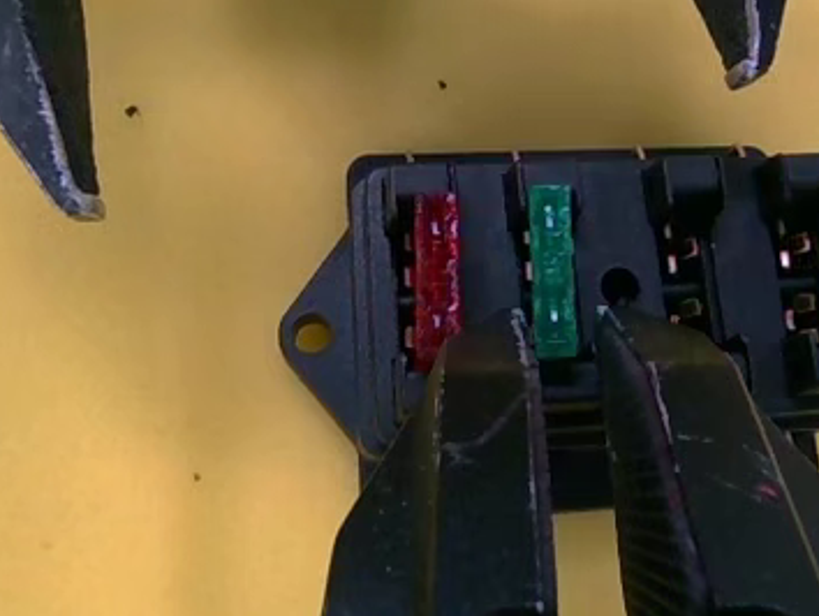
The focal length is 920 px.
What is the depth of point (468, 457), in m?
0.068
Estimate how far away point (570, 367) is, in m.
0.115
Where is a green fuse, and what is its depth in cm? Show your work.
Position in the image: (554, 251)
Opposite edges: (550, 185), (556, 357)
Apparent size = sqrt((556 - 550)^2 + (357 - 185)^2) = 172 px
True size: about 2.2 cm
Depth = focal length * true size / apparent size = 920 * 2.2 / 172 = 11.8 cm
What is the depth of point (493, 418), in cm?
7.3
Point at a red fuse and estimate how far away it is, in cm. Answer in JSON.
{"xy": [433, 223], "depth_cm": 11.6}
